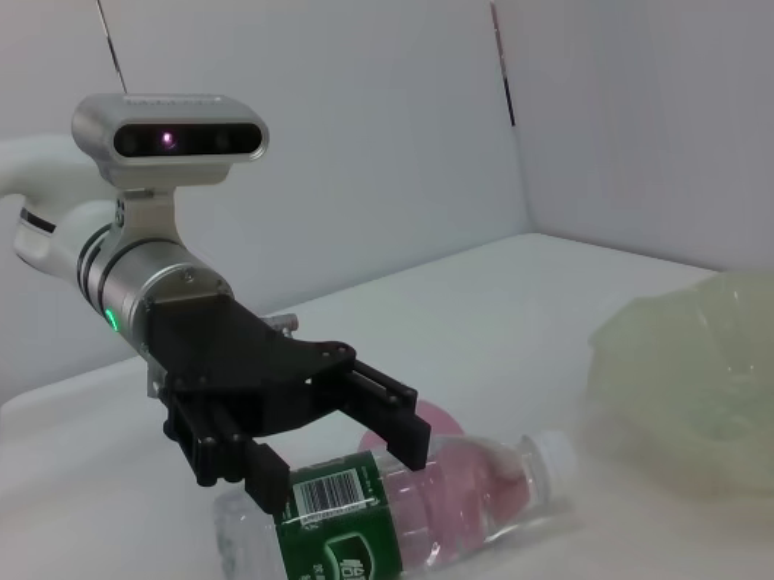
> How long is the bottle seen at <368, 522> please? A rough figure will do.
It comes to about 17 centimeters.
> I'd like the distance from the camera to the bottle seen at <368, 522>. A rough figure will do.
40 centimeters or so.
> Do you know how wide the bottle seen at <368, 522> is? A rough figure will do.
6 centimeters or so.
